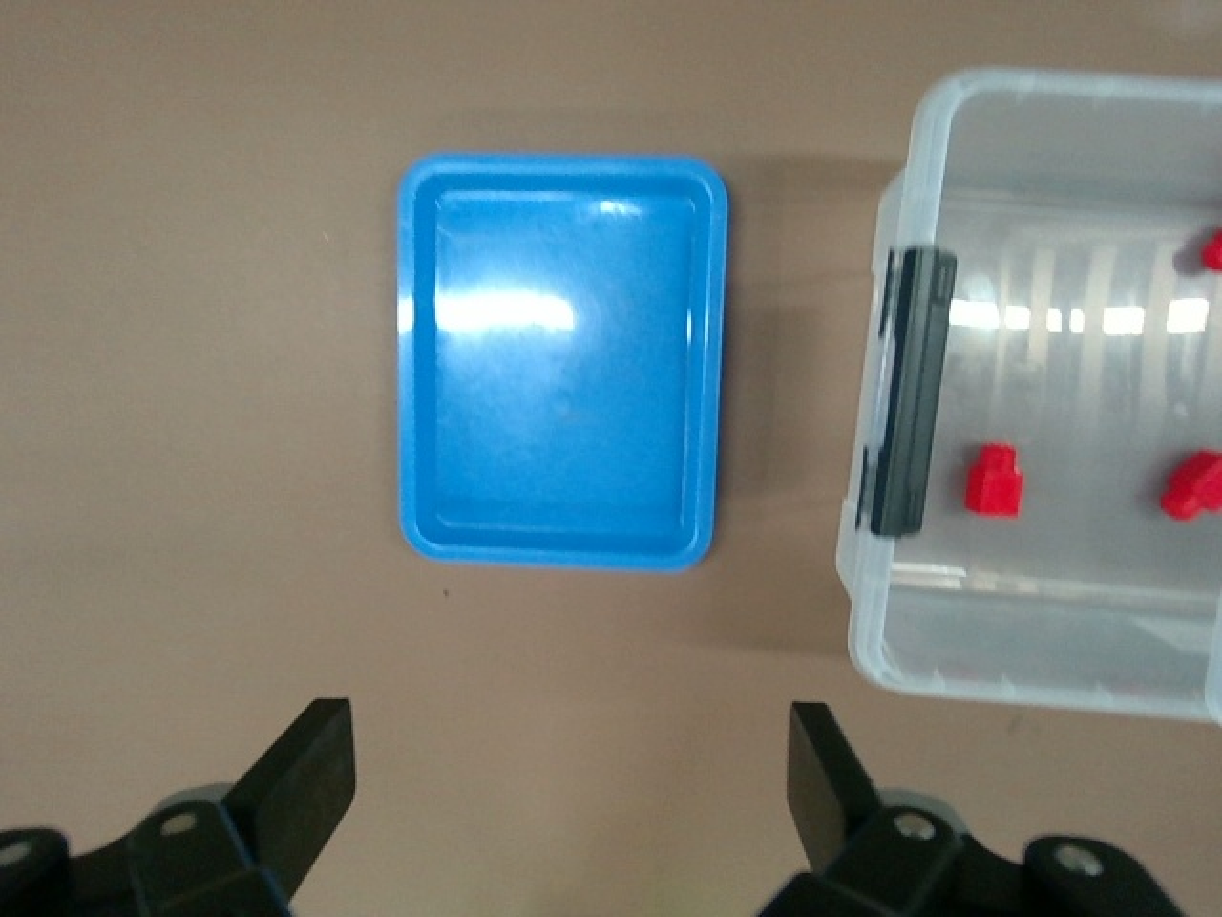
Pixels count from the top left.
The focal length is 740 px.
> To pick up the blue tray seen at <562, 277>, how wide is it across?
It's about 26.2cm across.
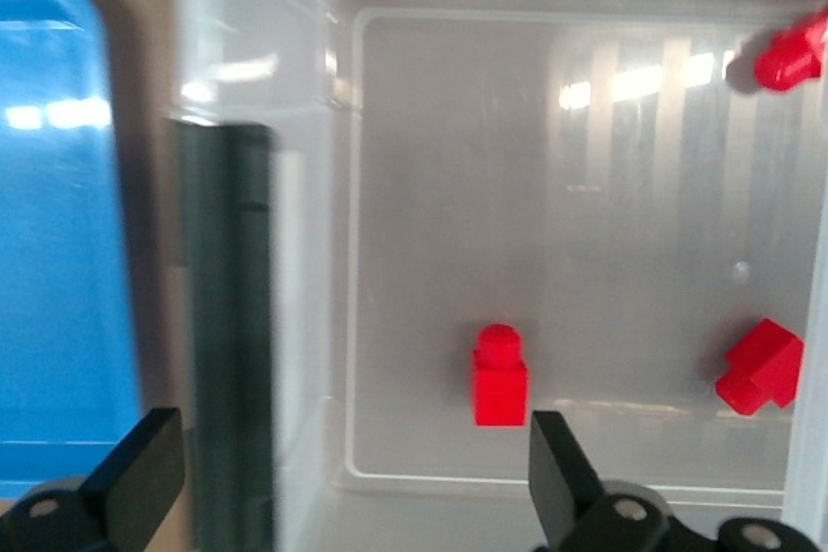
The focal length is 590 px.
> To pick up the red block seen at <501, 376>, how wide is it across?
It's about 3.2cm across.
